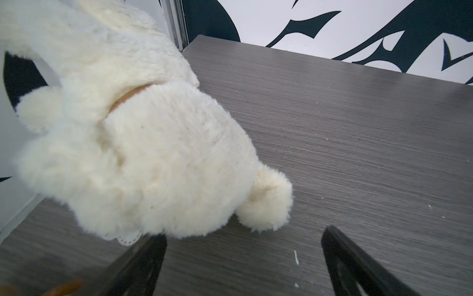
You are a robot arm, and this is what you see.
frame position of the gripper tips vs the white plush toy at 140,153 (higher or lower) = lower
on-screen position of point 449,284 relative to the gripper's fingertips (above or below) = below
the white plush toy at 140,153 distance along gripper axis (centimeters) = 1.0
